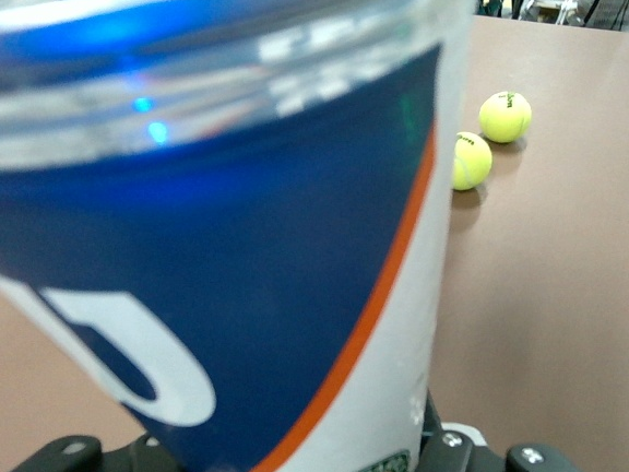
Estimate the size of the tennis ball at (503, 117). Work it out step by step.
Actual span ≈ 6.5 cm
Opposite edges: (479, 117), (531, 117)
Span in the image = 531 - 479 = 52 px
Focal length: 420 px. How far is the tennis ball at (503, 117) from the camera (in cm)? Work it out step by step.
Distance = focal length × actual span / span in the image = 420 × 6.5 / 52 = 52.5 cm
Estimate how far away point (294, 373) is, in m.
0.073
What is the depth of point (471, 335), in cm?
36.7
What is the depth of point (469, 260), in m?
0.431
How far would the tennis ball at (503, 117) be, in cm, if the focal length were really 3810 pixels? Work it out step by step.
Distance = focal length × actual span / span in the image = 3810 × 6.5 / 52 = 476.2 cm
